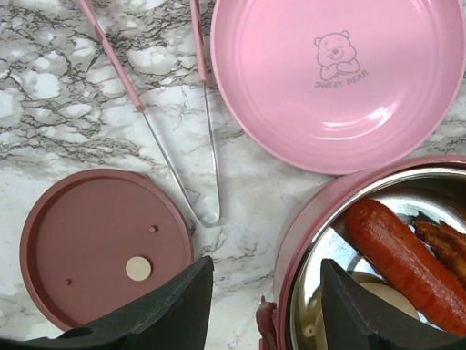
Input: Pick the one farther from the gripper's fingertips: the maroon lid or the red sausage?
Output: The maroon lid.
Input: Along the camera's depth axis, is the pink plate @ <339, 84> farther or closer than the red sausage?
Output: Farther.
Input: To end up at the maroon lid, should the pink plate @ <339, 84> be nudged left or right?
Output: Left.
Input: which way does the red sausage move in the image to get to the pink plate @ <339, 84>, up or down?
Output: Up.
